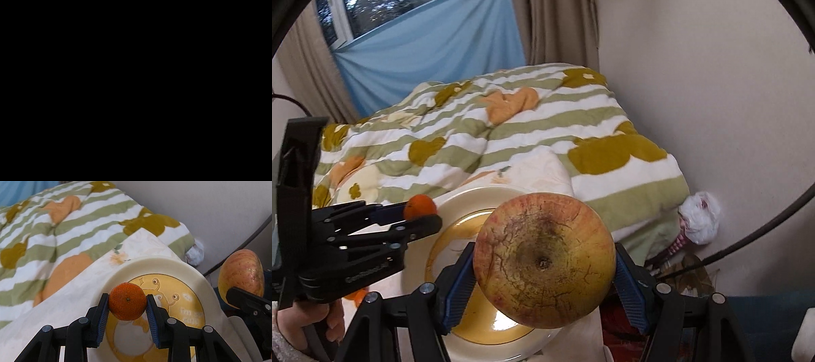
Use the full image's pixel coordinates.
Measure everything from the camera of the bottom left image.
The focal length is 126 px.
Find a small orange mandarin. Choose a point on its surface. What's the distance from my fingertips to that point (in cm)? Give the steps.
Where the fingertips would meet: at (128, 297), depth ≈ 13.1 cm
Small orange mandarin: at (127, 303), depth ≈ 9.7 cm
Forward = object depth - fingertip depth = 9.7 - 13.1 = -3.4 cm
Right of the fingertips ≈ 0.0 cm
Down from the fingertips ≈ -0.4 cm
Total distance = sqrt(forward^2 + right^2 + down^2) = sqrt((-3.4)^2 + 0.0^2 + (-0.4)^2) = 3.4 cm
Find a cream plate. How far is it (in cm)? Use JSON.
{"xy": [170, 267], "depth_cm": 20.1}
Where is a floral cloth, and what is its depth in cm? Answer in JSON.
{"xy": [68, 303], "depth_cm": 17.2}
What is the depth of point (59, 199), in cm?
62.5
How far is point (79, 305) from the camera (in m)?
0.171
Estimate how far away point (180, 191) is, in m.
0.568
